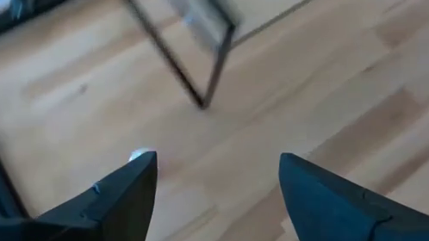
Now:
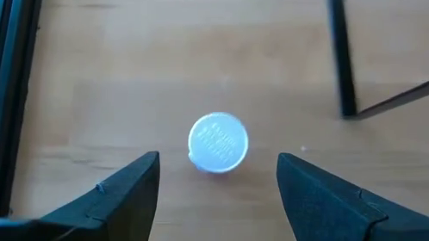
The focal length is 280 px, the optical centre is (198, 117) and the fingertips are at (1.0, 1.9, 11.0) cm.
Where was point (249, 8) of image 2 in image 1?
[122, 80]
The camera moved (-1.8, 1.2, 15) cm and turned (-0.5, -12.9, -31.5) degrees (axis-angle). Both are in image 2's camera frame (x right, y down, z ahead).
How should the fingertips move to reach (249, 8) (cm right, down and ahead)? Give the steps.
Same point in image 1: (122, 80)
Lens distortion: small
Without the rotation = (122, 80) rotated by (0.5, 12.9, 31.5) degrees = (214, 62)
Shift in y = 62 - 8 = 54 px
Pixels from centre = 62 - 117 = -55 px
Depth = (focal length * move down - pixels from centre * move ahead) / shift = (280 * 1.2 - (-55) * 15) / 54 = (336 - (-825)) / 54 = 1161 / 54 = 21.5 cm
Right of the camera = (x - centre x) * depth / focal length = (249 - 198) * 21.5 / 280 = 3.9 cm
Down from the camera = (y - centre y) * depth / focal length = (8 - 117) * 21.5 / 280 = -8.4 cm
From the fingertips = (right, down, depth) - fingertips = (3.9, -8.4, 21.5) - (1.0, 1.9, 11.0) = (2.9, -10.3, 10.5) cm
Would closing now pinch that exact spot? no
